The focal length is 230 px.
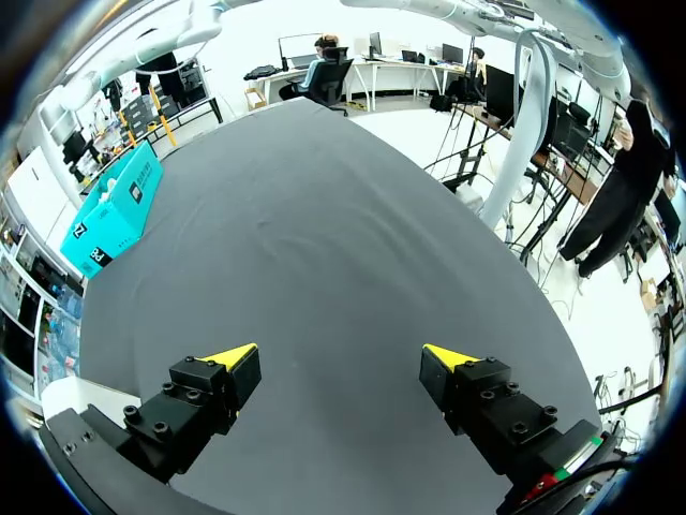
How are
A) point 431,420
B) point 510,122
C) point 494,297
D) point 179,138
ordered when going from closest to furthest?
1. point 431,420
2. point 494,297
3. point 510,122
4. point 179,138

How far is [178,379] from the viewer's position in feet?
0.197

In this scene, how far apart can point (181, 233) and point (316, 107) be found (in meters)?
0.700

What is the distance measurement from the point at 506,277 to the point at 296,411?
1.165ft

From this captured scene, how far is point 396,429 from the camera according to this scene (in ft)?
0.647

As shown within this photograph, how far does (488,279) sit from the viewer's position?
0.957 feet

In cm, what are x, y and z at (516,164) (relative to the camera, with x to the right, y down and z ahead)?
(57.7, -32.5, 52.8)

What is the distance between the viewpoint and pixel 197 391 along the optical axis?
6.0cm

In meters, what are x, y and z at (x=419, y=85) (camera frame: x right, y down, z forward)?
(1.425, -3.232, 2.992)

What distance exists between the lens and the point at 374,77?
7.421 feet

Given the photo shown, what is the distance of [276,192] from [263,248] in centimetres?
14.4

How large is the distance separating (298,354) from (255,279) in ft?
0.431

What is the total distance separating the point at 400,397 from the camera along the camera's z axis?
0.219 metres

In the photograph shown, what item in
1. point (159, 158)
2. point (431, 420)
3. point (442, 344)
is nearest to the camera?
point (431, 420)

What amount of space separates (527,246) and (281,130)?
1.208 meters

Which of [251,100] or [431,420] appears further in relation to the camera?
[251,100]

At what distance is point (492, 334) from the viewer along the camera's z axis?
0.246m

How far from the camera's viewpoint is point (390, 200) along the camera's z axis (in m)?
0.395

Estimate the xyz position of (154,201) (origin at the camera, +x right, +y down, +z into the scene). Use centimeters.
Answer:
(-56.9, -18.9, 49.8)

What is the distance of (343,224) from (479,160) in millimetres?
1261

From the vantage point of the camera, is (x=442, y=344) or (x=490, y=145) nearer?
(x=442, y=344)

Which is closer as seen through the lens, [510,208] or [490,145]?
[510,208]

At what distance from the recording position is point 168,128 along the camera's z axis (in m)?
1.421
